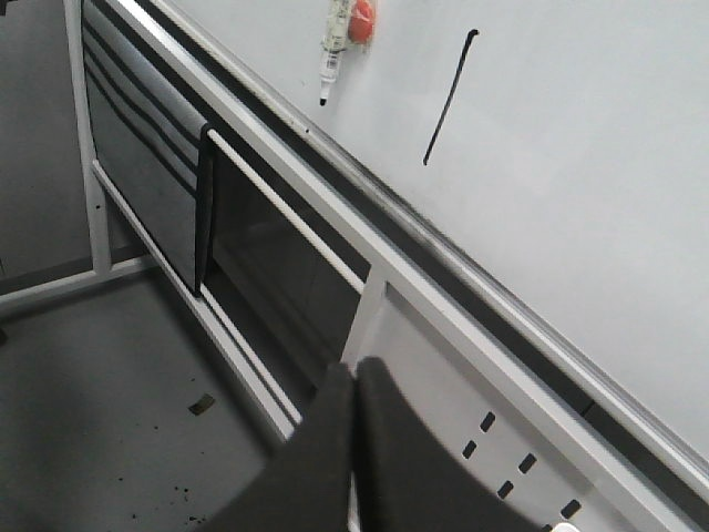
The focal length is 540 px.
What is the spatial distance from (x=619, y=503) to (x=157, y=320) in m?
1.21

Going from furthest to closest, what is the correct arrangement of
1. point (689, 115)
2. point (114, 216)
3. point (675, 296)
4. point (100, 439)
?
point (114, 216)
point (100, 439)
point (675, 296)
point (689, 115)

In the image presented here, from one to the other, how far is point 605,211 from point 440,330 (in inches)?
6.46

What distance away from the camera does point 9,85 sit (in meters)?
0.93

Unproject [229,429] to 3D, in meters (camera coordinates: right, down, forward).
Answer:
(-0.279, 0.379, 1.179)

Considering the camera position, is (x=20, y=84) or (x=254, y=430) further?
(x=254, y=430)

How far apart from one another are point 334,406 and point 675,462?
286 millimetres

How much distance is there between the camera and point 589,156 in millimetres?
291

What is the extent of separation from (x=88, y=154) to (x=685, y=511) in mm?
1102

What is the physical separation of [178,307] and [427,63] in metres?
1.18

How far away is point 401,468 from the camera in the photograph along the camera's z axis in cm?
7.3

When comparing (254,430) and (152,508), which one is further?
(254,430)

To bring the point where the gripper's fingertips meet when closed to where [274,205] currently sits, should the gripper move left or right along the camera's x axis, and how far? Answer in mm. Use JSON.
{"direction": "left", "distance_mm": 92}

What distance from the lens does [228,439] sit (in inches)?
45.71

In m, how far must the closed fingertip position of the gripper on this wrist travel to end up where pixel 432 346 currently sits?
0.34

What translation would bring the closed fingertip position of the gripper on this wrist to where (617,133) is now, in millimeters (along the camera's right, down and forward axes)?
(130, -93, 159)

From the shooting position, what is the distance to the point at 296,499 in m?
0.07

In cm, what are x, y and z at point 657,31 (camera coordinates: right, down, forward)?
(13.6, -10.2, 25.0)

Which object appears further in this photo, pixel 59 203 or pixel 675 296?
pixel 59 203

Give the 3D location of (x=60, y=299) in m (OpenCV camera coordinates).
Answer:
(-0.725, 0.110, 1.330)

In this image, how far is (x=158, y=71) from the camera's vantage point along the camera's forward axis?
71.8 cm

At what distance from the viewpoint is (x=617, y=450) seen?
1.120 ft

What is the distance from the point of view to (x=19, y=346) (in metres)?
1.23

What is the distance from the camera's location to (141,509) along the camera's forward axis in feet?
3.34

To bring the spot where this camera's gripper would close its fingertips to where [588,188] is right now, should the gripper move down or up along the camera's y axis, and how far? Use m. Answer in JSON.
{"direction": "up", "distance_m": 0.067}

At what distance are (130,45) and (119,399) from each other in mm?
765

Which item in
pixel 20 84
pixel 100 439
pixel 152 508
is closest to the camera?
pixel 20 84
